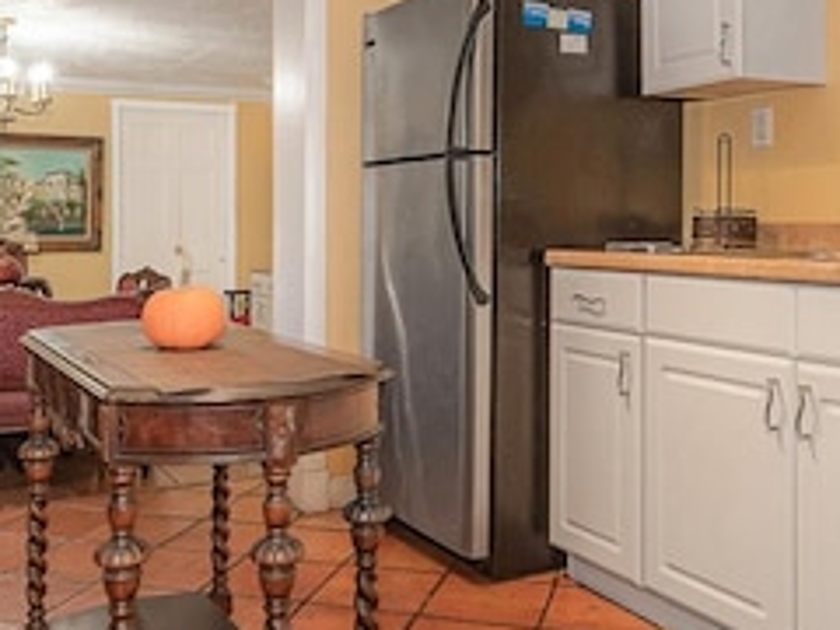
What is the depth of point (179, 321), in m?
1.85
